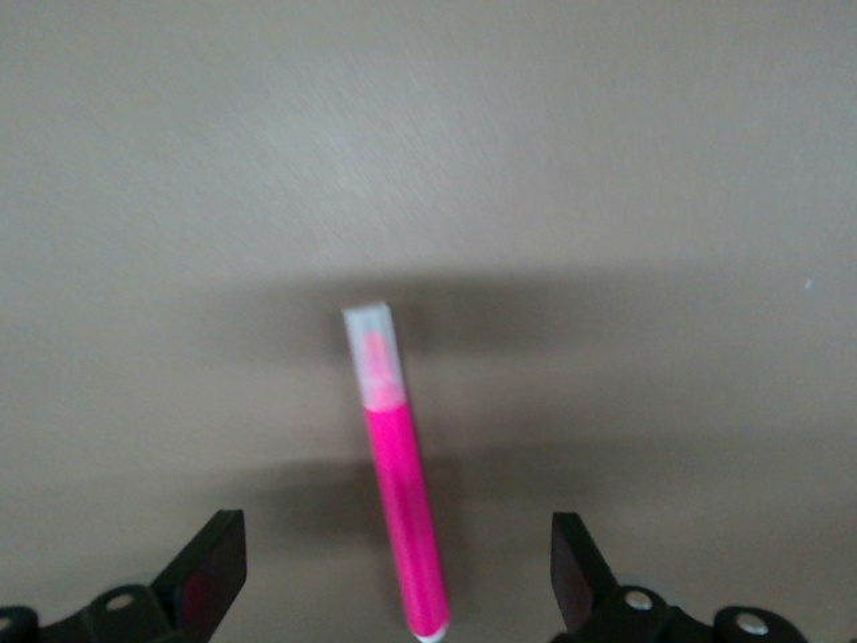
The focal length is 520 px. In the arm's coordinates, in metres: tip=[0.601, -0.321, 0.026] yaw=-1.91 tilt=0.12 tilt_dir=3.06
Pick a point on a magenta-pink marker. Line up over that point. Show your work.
Magenta-pink marker: pixel (401, 494)
Going straight down, the gripper lands at: (402, 486)
Offset right in the picture ≈ -0.001 m
Offset up in the picture ≈ -0.004 m
Picture right, in the arm's axes = (cos(yaw), sin(yaw)) = (cos(-1.91), sin(-1.91)) = (-0.333, -0.943)
Picture up, in the arm's axes = (-sin(yaw), cos(yaw)) = (0.943, -0.333)
Move = offset right × picture right + offset up × picture up = -0.001 × (-0.333, -0.943) + (-0.004) × (0.943, -0.333) = (-0.003, 0.002) m
Target = tip + move = (0.601, -0.321) + (-0.003, 0.002) = (0.598, -0.319) m
Distance to move = √((-0.003)² + 0.002²) = 0.004 m
Lined up to begin with (within 0.02 m)? 0.004 < 0.02, so yes
